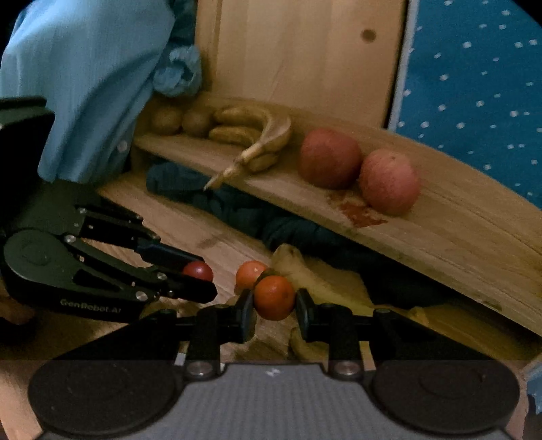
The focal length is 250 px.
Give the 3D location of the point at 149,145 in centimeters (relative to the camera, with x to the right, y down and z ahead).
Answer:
(-19.8, -14.4, 35.1)

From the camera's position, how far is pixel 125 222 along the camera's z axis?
0.535ft

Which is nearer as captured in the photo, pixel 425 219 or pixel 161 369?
pixel 161 369

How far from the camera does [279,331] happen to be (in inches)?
7.86

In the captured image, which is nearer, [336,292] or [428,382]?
[428,382]

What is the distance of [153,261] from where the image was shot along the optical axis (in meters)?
0.173

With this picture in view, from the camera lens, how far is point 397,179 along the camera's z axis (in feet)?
0.674

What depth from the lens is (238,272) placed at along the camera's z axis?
22.1cm

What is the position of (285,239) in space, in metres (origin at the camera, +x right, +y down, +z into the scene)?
(0.013, 0.005, 0.256)

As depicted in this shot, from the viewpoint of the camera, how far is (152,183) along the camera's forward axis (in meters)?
0.332

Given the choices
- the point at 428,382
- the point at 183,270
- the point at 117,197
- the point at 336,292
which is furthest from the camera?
the point at 117,197

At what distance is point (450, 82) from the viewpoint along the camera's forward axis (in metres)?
0.182

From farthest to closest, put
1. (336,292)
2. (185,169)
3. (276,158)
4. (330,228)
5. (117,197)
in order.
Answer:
(117,197) → (185,169) → (276,158) → (330,228) → (336,292)

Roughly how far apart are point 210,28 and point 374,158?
35.6 cm

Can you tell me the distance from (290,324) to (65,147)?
39.7cm

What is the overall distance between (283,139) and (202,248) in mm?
148

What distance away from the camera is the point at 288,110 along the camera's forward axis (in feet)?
0.949

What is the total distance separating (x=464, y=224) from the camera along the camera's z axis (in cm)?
22.3

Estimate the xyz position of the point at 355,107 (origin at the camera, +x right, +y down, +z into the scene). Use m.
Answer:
(0.100, -0.153, 0.264)

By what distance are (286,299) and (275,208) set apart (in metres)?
0.142

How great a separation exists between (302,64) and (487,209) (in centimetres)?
29.3

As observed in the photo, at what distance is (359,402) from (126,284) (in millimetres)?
125
